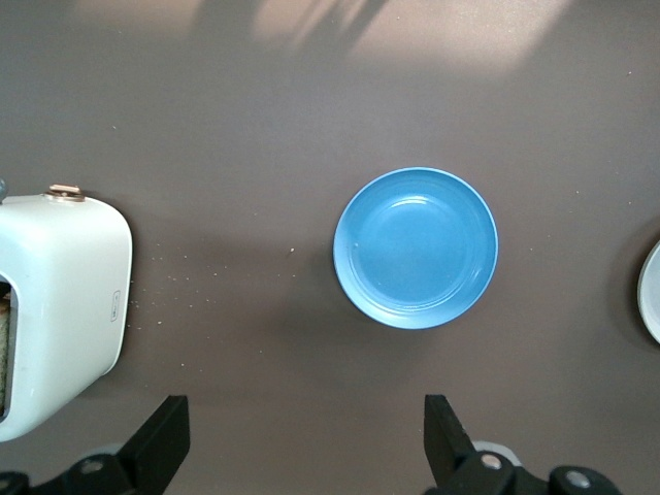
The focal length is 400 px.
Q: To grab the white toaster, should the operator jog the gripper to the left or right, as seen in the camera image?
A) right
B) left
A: B
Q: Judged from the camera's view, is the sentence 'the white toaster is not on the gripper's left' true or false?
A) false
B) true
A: A
